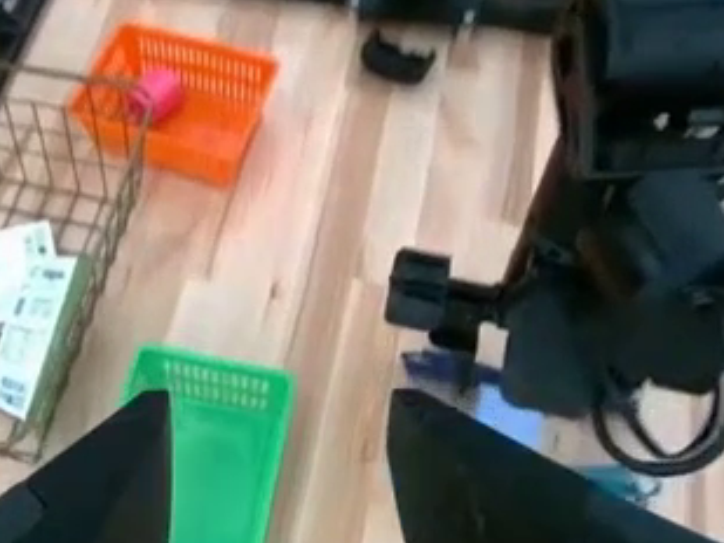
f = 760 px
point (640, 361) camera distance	35.2 centimetres
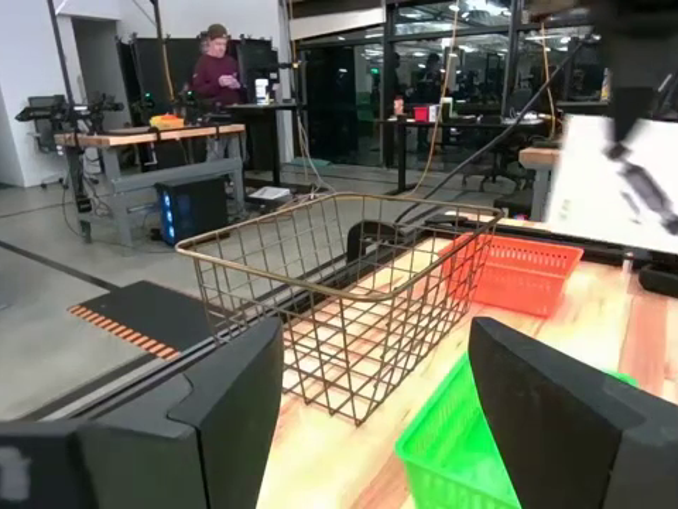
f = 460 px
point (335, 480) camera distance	30.9 centimetres
